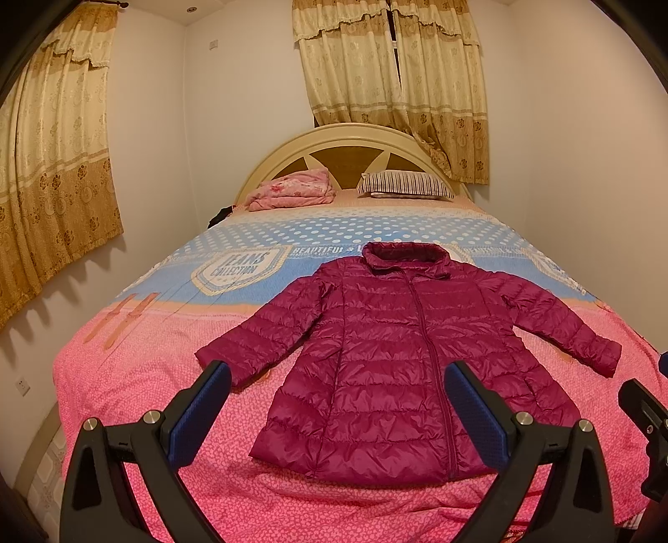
The nearer to the camera, of the surface at <294, 506> and the surface at <203, 94>, is the surface at <294, 506>.
As the crow flies, the surface at <207, 199> to the surface at <294, 506> is 2450 mm.
The distance from the camera to the surface at <158, 269> is 853 mm.
The surface at <494, 212> and the surface at <203, 94> sit about 2806 mm from each other.
